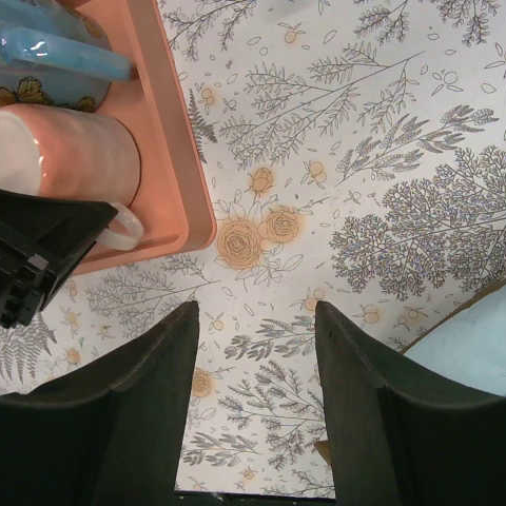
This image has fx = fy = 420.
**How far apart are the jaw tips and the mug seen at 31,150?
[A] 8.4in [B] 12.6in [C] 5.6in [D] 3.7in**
[A]

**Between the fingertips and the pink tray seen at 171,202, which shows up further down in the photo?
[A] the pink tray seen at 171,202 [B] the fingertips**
[B]

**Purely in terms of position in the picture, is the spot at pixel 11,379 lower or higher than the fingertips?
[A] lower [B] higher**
[A]

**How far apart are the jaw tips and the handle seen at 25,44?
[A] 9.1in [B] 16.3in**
[A]

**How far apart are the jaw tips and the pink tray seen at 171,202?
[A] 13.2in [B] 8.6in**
[B]

